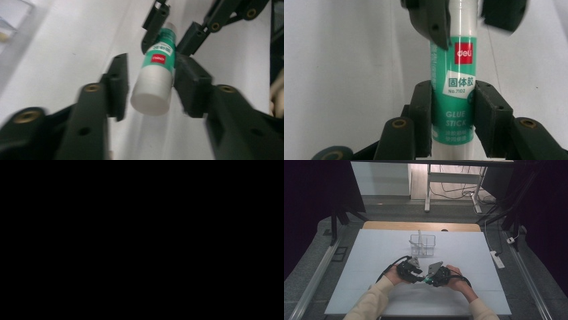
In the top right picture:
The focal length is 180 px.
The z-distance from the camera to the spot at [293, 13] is 15.2 centimeters.
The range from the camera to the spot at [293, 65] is 13.9 centimeters.
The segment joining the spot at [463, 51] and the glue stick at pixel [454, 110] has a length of 2.7 centimeters.
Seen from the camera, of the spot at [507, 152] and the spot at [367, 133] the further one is the spot at [367, 133].
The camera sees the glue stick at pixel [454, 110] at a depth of 8.0 centimeters.
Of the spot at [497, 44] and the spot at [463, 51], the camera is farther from the spot at [497, 44].
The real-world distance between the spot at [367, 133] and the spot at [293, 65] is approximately 7.7 centimeters.
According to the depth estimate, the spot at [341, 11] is 15.7 centimeters from the camera.
